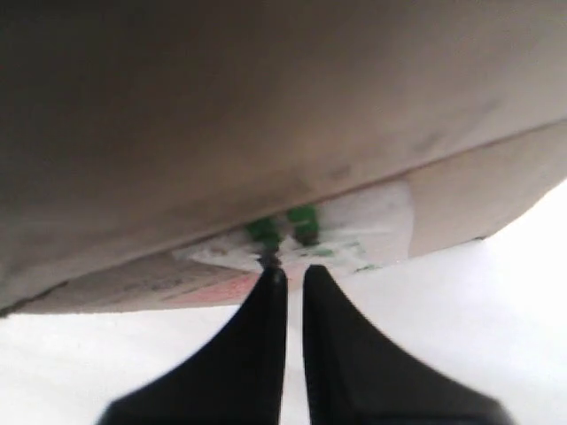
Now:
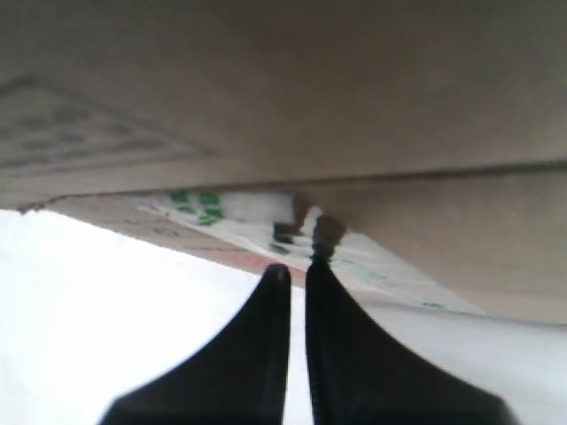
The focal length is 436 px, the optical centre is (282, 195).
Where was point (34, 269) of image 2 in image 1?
out of view
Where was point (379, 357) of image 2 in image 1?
on the gripper
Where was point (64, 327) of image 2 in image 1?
out of view
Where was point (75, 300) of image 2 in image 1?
out of view
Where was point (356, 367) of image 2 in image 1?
on the gripper
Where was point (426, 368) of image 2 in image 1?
on the gripper
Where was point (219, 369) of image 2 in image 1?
on the gripper
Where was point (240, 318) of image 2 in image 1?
on the gripper
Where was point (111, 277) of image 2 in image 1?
out of view
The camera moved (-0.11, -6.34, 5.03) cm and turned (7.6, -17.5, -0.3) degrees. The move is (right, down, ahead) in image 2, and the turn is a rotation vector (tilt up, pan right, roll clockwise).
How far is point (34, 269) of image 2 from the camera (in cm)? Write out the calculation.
Same point in image 1: out of view, so can't triangulate
Depth ≈ 43.7 cm
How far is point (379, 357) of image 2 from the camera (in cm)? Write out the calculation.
Same point in image 1: it moves with the camera, so can't triangulate
Depth ≈ 7.1 cm
